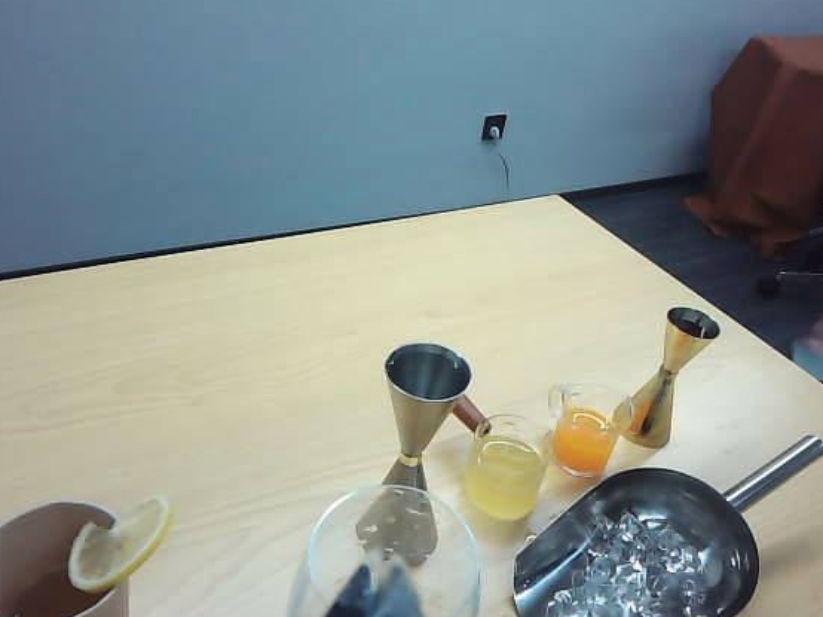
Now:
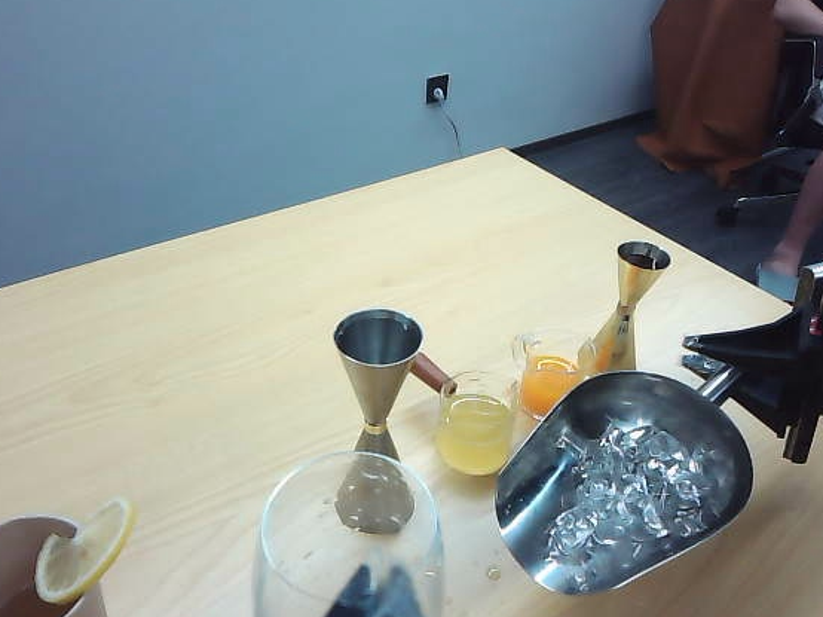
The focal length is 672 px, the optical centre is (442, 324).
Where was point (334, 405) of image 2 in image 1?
[368, 429]
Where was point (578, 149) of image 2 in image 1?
[626, 202]
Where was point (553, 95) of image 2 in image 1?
[607, 147]
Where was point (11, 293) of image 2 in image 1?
[71, 278]
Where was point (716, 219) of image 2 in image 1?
[757, 288]
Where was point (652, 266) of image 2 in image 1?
[701, 335]
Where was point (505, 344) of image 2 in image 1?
[543, 390]
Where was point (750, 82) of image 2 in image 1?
[806, 158]
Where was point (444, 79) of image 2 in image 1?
[502, 118]
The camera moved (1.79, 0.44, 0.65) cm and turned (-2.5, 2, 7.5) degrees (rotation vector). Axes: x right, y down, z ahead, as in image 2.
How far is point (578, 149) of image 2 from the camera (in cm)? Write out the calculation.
Match in image 1: (626, 202)
Lens distortion: small
Without the rotation = (626, 202) rotated by (2.5, -2, -7.5) degrees = (583, 151)
Disparity in x = 583 - 578 = 5 px, too small to triangulate
Depth: about 302.6 cm
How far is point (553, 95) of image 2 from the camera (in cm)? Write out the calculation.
Match in image 1: (607, 147)
Lens distortion: small
Without the rotation = (607, 147) rotated by (2.5, -2, -7.5) degrees = (558, 98)
Disparity in x = 558 - 553 = 5 px, too small to triangulate
Depth: about 273.4 cm
